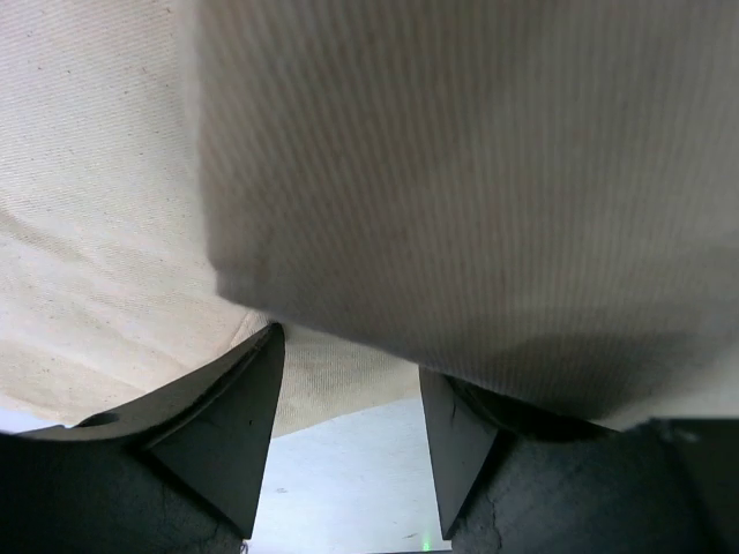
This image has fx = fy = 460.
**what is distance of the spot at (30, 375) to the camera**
That's 0.202 m.

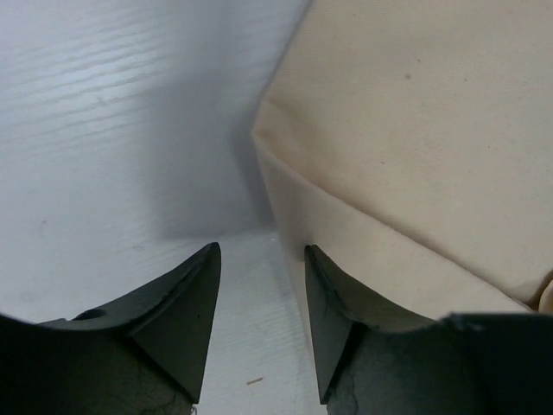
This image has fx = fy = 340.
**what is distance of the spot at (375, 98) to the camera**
That's 0.144 m.

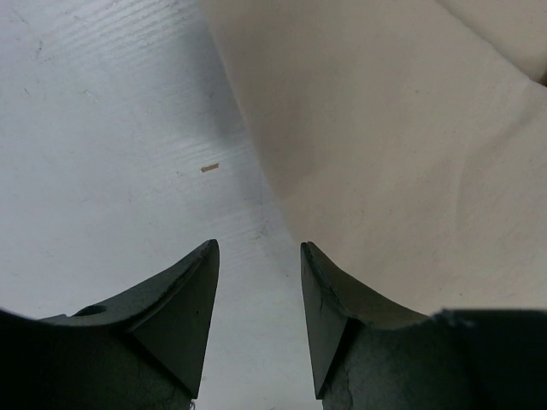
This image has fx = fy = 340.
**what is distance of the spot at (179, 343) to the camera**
That's 0.089 m.

